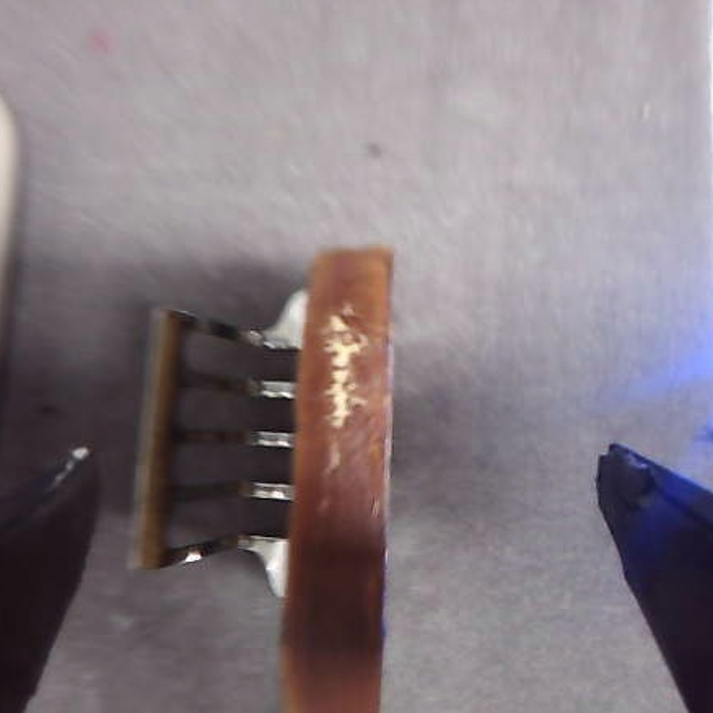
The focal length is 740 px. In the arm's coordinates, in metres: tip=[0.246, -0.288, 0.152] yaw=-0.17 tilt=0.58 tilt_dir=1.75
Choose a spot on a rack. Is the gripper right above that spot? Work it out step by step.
Rack: at (205, 438)
Going straight down, the gripper lands at: (442, 464)
Error right in the picture ≈ -0.091 m
Error up in the picture ≈ 0.011 m
Picture right, in the arm's axes = (cos(yaw), sin(yaw)) = (cos(-0.17), sin(-0.17)) = (0.986, -0.169)
Picture up, in the arm's axes = (-sin(yaw), cos(yaw)) = (0.169, 0.986)
Move = error right × picture right + error up × picture up = -0.091 × (0.986, -0.169) + 0.011 × (0.169, 0.986) = (-0.088, 0.026) m
Goal = tip + move = (0.246, -0.288) + (-0.088, 0.026) = (0.158, -0.262) m
Distance to move = √((-0.088)² + 0.026²) = 0.092 m
Lined up (within 0.02 m)? 0.092 ≥ 0.02, so no
